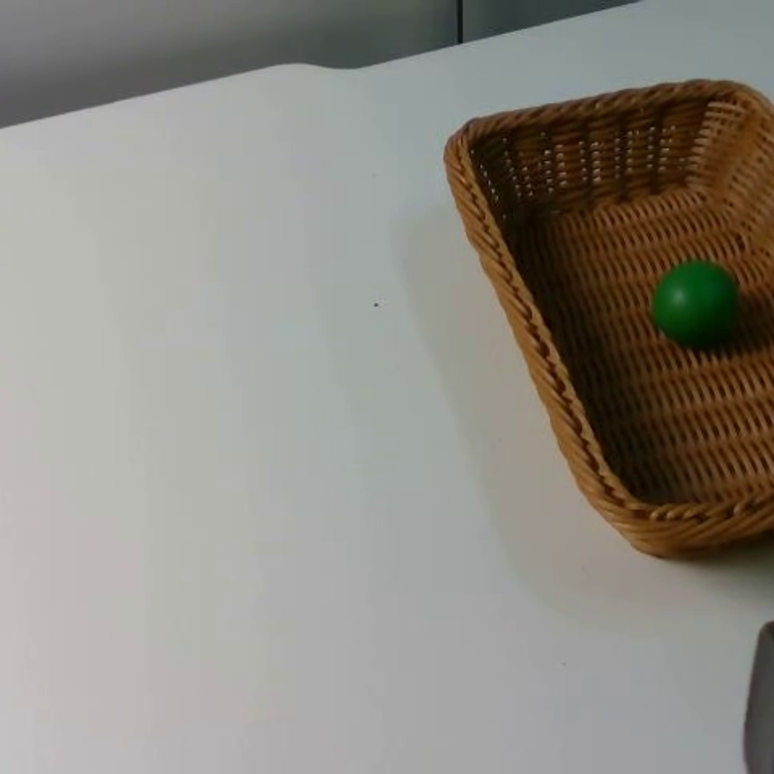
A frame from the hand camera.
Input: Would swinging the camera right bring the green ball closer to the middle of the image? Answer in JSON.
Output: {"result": "yes"}
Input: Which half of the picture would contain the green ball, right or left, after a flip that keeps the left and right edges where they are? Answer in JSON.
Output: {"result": "right"}
